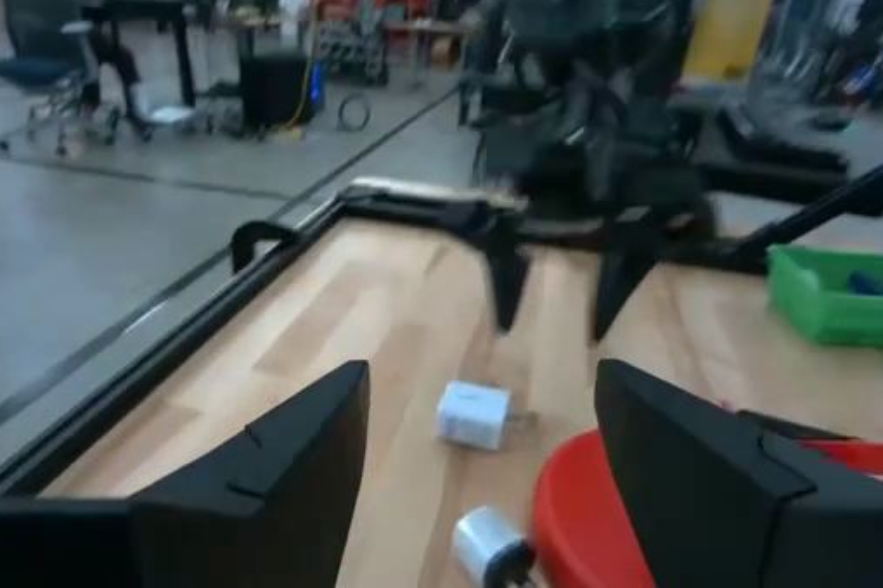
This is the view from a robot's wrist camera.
| depth reading for the white block at [471, 403] | 37.5cm |
| required jaw opening for the white block at [471, 403] | 4.4cm |
